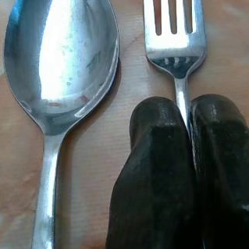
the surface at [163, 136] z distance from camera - 0.08 m
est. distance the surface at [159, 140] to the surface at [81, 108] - 0.04 m
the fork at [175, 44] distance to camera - 0.12 m
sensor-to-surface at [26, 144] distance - 0.11 m
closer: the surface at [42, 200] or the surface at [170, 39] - The surface at [42, 200]
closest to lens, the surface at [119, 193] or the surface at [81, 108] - The surface at [119, 193]
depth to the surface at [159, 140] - 0.08 m
